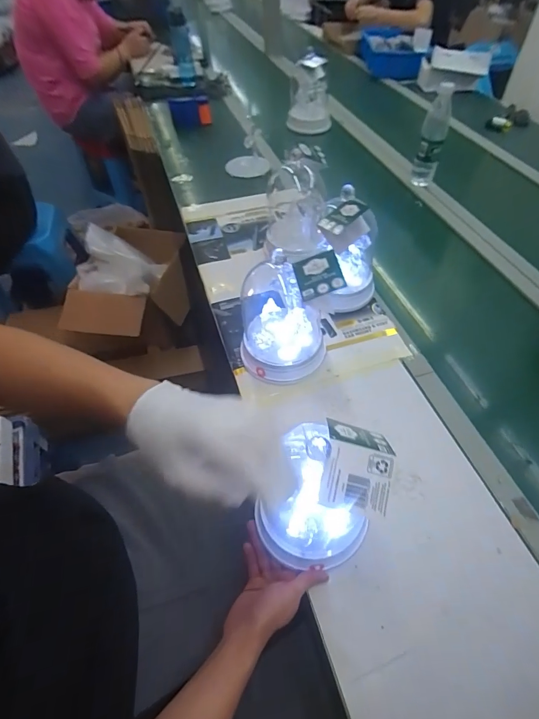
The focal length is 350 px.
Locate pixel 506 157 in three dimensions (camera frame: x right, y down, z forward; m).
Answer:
(0.822, -0.681, 1.179)

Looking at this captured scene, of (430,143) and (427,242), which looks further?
(427,242)

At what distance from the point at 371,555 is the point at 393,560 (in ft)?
0.10

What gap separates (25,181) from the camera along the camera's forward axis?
4.158 ft

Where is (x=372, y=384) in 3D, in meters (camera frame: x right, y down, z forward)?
(0.187, 0.048, 0.601)

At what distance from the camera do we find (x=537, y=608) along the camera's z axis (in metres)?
0.37

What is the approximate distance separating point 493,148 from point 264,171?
2.626 feet

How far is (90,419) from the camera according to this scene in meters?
1.12

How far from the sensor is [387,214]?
116.4 cm

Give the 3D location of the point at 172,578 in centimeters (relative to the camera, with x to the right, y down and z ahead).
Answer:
(-11.0, 25.9, 40.4)

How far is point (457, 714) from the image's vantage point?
0.33 meters

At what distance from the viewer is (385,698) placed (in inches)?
13.44

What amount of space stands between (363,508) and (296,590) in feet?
0.56

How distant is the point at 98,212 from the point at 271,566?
2.12m

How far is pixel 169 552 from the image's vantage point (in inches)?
16.69

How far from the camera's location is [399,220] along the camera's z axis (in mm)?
1144

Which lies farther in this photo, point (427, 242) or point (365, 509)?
point (427, 242)

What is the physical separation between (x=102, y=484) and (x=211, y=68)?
1918 millimetres

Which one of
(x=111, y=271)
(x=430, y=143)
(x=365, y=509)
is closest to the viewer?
(x=365, y=509)

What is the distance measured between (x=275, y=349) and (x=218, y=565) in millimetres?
339

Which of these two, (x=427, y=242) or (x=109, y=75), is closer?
(x=427, y=242)

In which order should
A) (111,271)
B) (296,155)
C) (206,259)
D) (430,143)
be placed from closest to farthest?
(296,155) → (206,259) → (430,143) → (111,271)

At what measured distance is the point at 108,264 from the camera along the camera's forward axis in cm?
130.2
